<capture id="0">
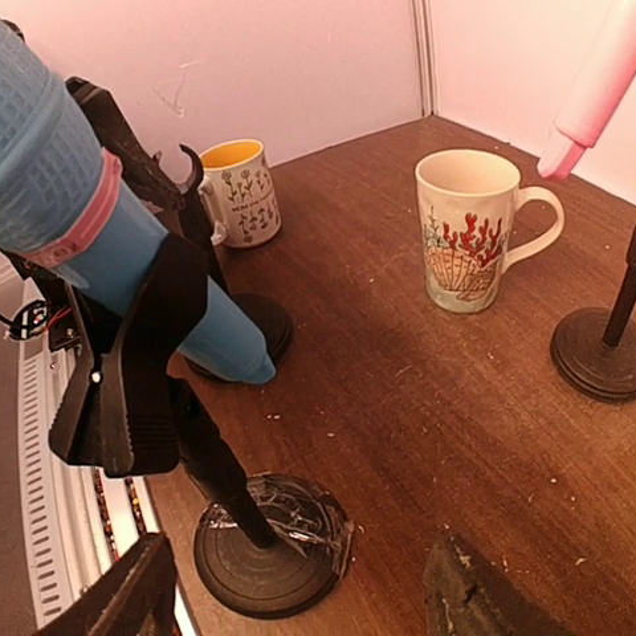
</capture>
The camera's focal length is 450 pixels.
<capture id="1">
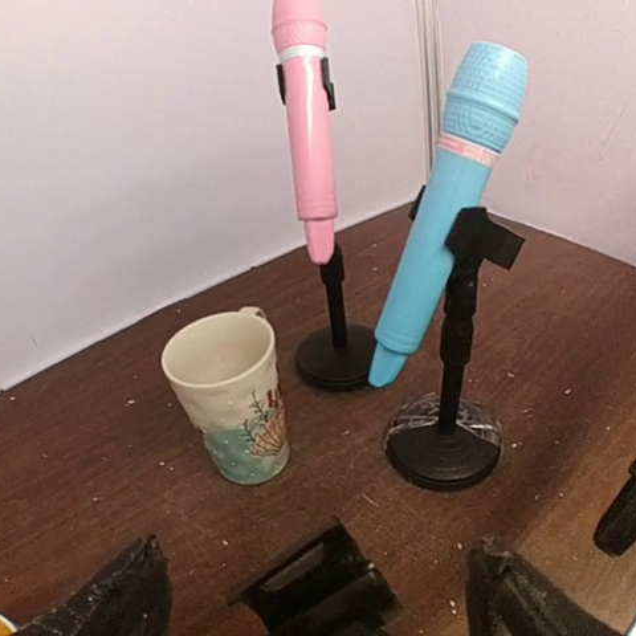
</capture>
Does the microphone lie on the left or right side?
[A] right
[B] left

A

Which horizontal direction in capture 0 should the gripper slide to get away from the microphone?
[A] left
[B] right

A

